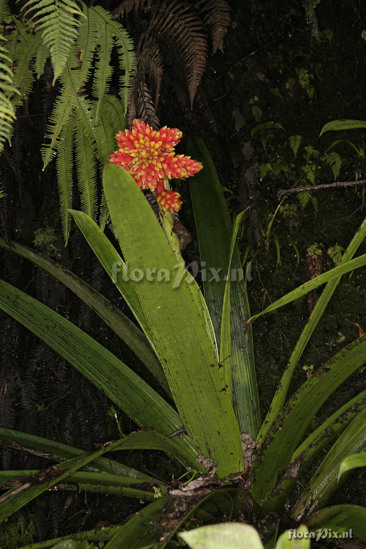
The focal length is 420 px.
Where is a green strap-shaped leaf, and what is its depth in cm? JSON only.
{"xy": [173, 325], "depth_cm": 57.4}
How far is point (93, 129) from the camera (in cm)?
70.5
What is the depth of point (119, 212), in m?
0.571
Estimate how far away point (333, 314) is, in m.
0.818
